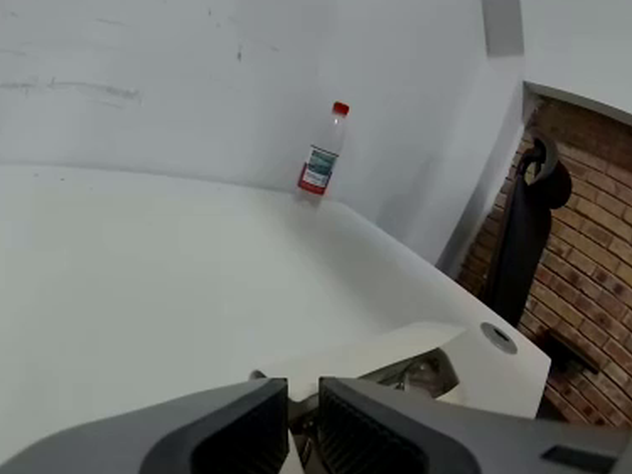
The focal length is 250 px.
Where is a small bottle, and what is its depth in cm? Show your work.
Pixel: (322, 159)
Edge pixels: (309, 193), (342, 103)
Apparent span = sqrt((342 - 309)^2 + (193 - 103)^2) = 96 px
Physical span ≈ 20.5 cm
Distance = focal length * physical span / apparent span = 250 * 20.5 / 96 = 53.4 cm
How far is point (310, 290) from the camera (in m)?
0.289
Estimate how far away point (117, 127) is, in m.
0.381
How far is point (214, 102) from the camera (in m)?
0.449
